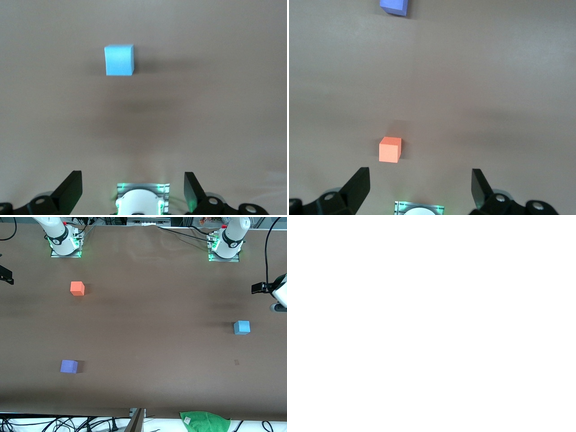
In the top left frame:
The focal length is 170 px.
pixel x=18, y=25 z-depth: 40 cm
the cube near x=119, y=59 z-depth: 37 cm
pixel x=252, y=105 z-depth: 48 cm
pixel x=78, y=167 z-depth: 60 cm
pixel x=132, y=76 z-depth: 45 cm
pixel x=14, y=163 z-depth: 60 cm
line length pixel x=132, y=76 to the cube near x=119, y=59: 9 cm
pixel x=77, y=116 distance from viewpoint: 51 cm
